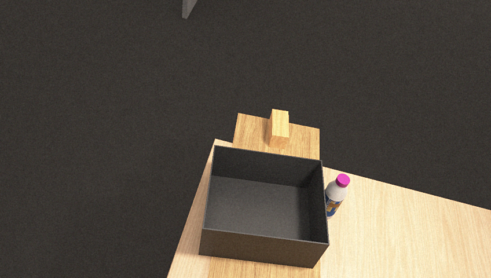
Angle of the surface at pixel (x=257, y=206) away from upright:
90 degrees
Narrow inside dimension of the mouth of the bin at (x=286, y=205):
212 mm
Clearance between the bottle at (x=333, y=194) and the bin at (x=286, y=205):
15 mm
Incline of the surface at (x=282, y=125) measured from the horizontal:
0 degrees
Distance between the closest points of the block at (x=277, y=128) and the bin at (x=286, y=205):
121 mm
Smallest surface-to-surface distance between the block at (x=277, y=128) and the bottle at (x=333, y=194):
185 mm
